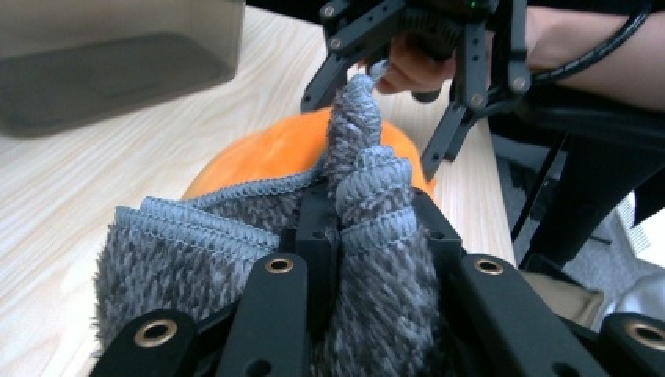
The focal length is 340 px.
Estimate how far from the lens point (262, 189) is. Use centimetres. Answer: It's about 9.9 centimetres away.
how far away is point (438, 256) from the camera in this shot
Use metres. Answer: Roughly 0.075 metres from the viewpoint.
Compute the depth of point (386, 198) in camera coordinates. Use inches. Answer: Point (386, 198) sits about 3.1 inches away.
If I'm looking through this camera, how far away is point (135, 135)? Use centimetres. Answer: I'd say 25.6 centimetres.
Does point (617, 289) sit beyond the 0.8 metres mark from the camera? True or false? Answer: True.
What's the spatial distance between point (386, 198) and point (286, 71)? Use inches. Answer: It comes to 12.7 inches.
